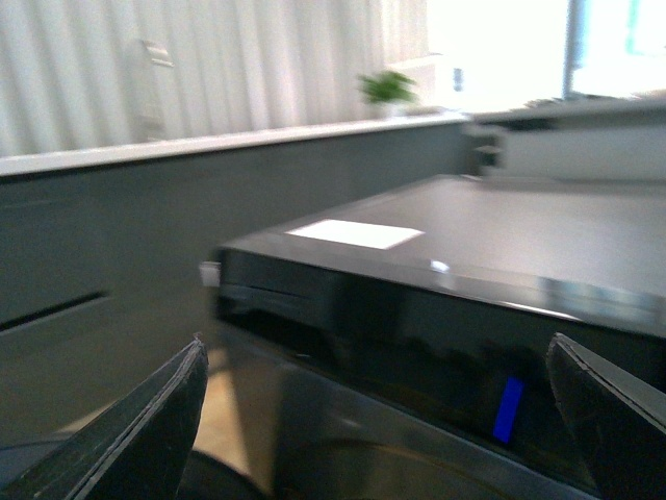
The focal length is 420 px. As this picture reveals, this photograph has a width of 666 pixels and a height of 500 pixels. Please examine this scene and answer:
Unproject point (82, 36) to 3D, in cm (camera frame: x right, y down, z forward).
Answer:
(-89.9, -78.1, 147.1)

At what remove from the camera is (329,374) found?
1.187 feet

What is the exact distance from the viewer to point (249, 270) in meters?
0.407

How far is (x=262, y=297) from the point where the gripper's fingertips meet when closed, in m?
0.310

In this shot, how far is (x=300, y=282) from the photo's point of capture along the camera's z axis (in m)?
0.366

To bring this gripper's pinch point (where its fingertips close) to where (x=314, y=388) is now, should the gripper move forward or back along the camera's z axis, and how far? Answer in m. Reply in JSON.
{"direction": "forward", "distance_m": 0.280}

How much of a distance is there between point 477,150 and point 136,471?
0.811 metres

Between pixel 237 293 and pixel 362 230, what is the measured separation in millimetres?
151

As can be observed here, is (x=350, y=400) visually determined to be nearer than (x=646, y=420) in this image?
No

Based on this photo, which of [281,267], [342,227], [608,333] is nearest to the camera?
[608,333]

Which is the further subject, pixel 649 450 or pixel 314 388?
pixel 314 388

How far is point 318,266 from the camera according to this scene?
351 millimetres

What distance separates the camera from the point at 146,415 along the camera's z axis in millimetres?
74

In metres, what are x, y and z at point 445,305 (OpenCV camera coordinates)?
(0.075, 0.034, 0.275)

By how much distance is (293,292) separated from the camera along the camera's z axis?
1.222 feet

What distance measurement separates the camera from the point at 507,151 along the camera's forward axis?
748mm

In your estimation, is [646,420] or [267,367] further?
[267,367]

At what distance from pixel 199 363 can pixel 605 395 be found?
0.279 ft

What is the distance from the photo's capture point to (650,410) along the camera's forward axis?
7.2 cm

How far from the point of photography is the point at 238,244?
43.2 cm

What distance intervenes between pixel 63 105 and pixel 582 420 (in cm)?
179.4

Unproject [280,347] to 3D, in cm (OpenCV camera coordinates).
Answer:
(-5.1, 8.9, 39.8)

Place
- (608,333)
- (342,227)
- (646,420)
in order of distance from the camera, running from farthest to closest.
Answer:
(342,227), (608,333), (646,420)

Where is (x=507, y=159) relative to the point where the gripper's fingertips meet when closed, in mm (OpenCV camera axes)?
(309, -195, 651)

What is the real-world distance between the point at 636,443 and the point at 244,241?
0.405 m

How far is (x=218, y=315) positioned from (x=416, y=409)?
0.243 m

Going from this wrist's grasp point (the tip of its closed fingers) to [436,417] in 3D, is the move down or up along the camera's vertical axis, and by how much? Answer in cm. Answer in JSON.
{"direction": "down", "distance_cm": 9.2}
